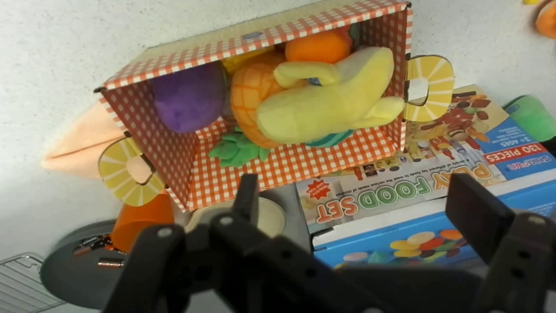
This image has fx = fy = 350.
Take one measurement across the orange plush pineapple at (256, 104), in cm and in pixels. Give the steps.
Real span ≈ 9.0 cm
Endpoints: (254, 143), (259, 56)
Span in the image = √((259 − 254)² + (143 − 56)²) = 87 px
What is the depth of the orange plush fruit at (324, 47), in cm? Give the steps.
Real span ≈ 6.0 cm
Endpoints: (285, 55), (351, 43)
Span in the image = √((351 − 285)² + (55 − 43)²) = 67 px
Depth = focal length × real span / span in the image = 350 × 6.0 / 67 = 31.3 cm
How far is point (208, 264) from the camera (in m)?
0.114
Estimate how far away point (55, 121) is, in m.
0.411
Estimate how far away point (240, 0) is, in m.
0.355
